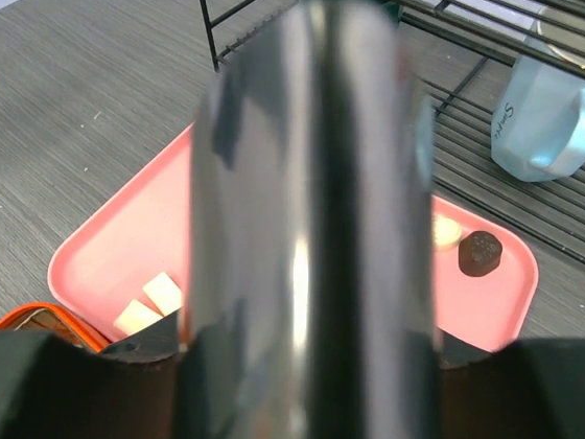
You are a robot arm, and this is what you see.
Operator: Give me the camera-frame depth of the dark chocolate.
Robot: ~0.290 meters
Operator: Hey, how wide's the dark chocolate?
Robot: ~0.028 meters
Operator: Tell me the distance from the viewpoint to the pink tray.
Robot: ~0.313 meters
